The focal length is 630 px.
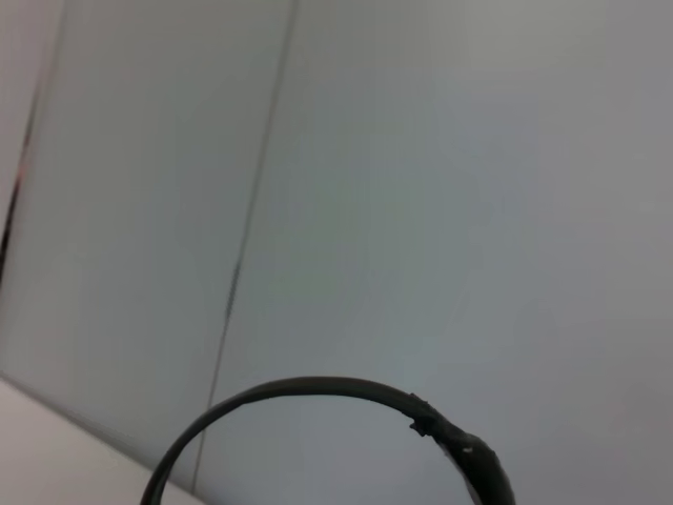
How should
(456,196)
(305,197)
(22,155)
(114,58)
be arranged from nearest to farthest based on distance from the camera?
(456,196) < (305,197) < (114,58) < (22,155)

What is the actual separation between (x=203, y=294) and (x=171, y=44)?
0.250 meters

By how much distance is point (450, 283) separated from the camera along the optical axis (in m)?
0.424

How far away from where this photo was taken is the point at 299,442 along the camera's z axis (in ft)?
1.612

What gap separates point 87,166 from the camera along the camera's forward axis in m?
0.693

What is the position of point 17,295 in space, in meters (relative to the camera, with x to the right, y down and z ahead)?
(-0.385, 0.049, 0.758)

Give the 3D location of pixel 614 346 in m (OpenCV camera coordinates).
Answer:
(0.152, 0.052, 0.360)

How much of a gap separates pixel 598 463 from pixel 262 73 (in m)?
0.393

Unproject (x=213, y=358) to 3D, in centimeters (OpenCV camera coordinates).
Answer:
(-11.3, 9.1, 55.4)

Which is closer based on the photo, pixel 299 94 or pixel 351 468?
pixel 351 468

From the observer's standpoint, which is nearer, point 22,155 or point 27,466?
point 27,466

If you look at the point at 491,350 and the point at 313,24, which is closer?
the point at 491,350

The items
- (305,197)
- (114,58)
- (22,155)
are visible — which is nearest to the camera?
(305,197)

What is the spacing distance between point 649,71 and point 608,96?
0.024 metres

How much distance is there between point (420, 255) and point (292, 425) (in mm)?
171

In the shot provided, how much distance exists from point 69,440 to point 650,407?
0.520 metres

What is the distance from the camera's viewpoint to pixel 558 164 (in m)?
0.388

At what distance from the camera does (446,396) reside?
420 mm

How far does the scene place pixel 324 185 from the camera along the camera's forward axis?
49.6 centimetres

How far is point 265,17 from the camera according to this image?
551 millimetres

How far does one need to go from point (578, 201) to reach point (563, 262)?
0.037 metres

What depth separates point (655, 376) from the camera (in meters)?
0.347

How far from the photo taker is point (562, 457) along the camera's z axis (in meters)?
0.373
